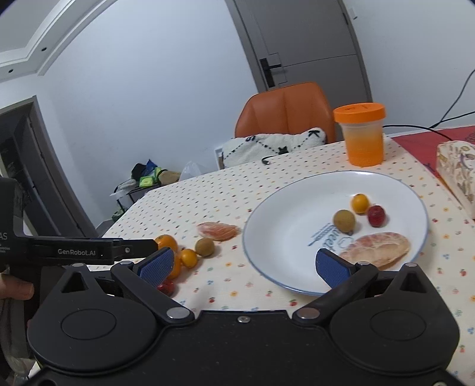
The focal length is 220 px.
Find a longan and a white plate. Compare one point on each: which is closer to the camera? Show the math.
Longan: at (343, 221), depth ~ 23.1 cm
White plate: at (285, 208), depth ~ 29.8 cm
Compare the depths: 23.1 < 29.8
Answer: longan
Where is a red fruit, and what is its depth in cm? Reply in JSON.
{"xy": [376, 215], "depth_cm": 21.8}
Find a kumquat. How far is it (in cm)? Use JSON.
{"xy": [360, 203], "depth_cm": 24.5}
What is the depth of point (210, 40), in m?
1.43
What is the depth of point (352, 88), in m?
1.44
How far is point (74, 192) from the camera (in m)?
2.20
